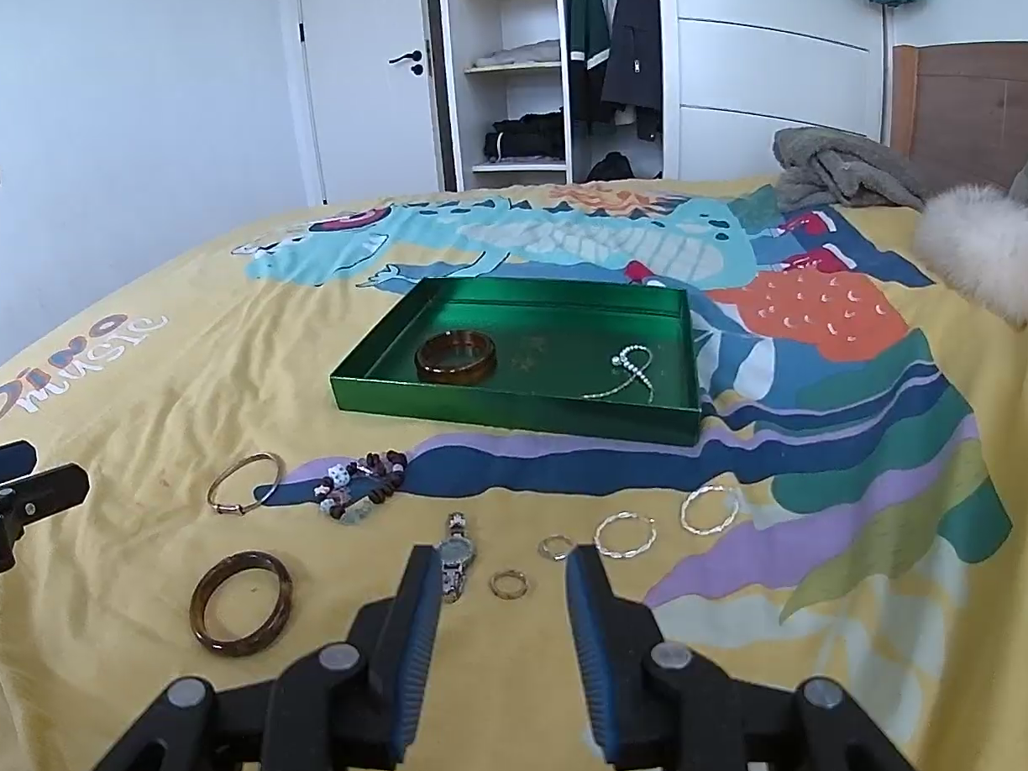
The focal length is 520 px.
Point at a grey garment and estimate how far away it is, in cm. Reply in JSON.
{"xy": [826, 165], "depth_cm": 67.8}
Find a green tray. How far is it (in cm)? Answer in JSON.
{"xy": [555, 332], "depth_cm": 51.9}
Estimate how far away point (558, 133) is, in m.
1.606
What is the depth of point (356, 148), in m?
2.195
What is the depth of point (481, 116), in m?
1.699
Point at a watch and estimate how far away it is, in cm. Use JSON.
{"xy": [458, 548], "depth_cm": 30.9}
